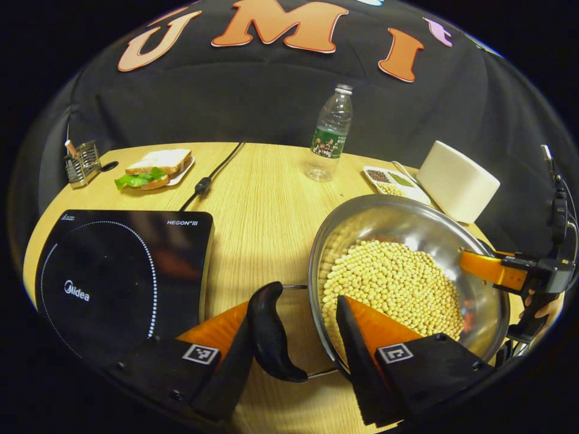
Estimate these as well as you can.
Give me the range from the camera to the black handle at (270, 331).
A. 2.5 inches B. 1.5 inches C. 3.9 inches
C. 3.9 inches
20 inches: is the steel pot at (394, 220) farther than that from the camera?
A. No B. Yes
A. No
What distance is there between the black handle at (270, 331) and the point at (136, 202)?
A. 104.6 inches B. 13.0 inches C. 26.0 inches D. 52.1 inches
B. 13.0 inches
distance camera the sandwich plate at (155, 169)
A. 10.9 inches B. 7.7 inches
A. 10.9 inches
Am I right that the point at (136, 202) is closer to the camera than the point at (434, 122), or not?
A. No B. Yes
B. Yes
Now find how far the steel pot at (394, 220) is from the sandwich plate at (155, 169).
A. 7.4 inches B. 3.4 inches C. 1.6 inches D. 15.8 inches
D. 15.8 inches
